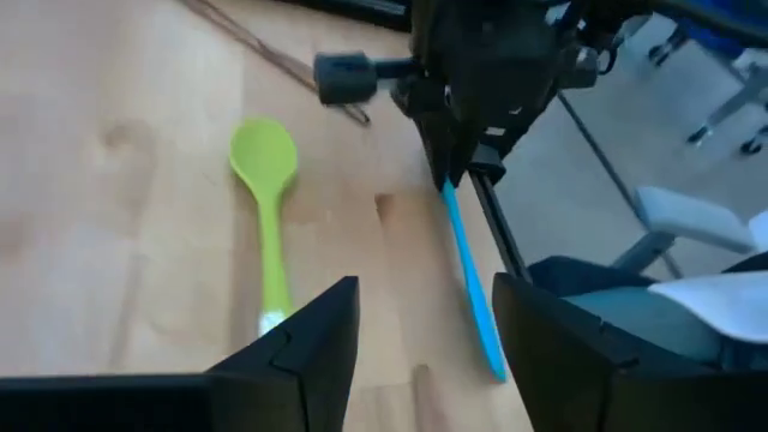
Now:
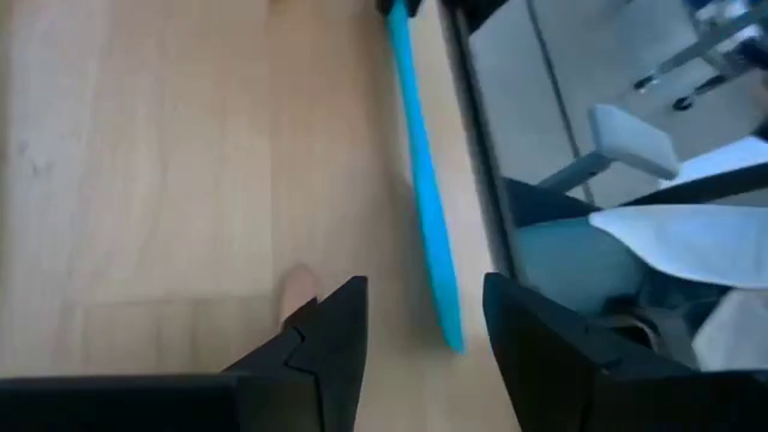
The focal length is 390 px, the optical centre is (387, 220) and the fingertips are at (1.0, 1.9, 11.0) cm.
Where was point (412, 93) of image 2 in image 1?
[459, 229]
